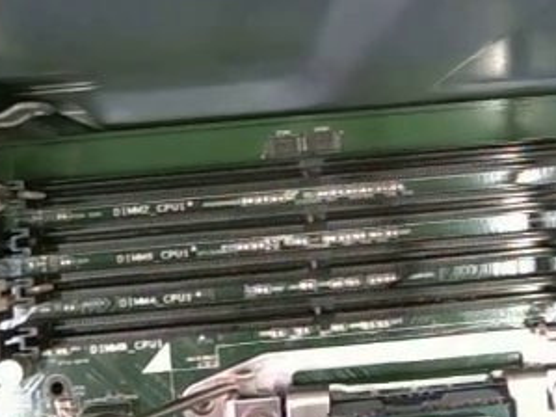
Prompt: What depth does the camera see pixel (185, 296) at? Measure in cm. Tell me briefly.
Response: In camera coordinates, pixel (185, 296) has a depth of 16.6 centimeters.

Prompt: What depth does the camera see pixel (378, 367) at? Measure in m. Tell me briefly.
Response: Pixel (378, 367) has a depth from the camera of 0.167 meters.

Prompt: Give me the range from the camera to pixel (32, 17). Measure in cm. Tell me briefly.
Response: Pixel (32, 17) has a depth from the camera of 9.7 centimeters.

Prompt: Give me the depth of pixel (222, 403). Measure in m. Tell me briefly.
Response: Measured from the camera, pixel (222, 403) is 0.166 meters away.

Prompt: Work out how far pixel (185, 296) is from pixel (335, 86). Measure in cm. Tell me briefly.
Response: The Euclidean distance from pixel (185, 296) to pixel (335, 86) measures 5.7 centimeters.

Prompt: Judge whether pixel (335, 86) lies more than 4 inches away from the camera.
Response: Yes

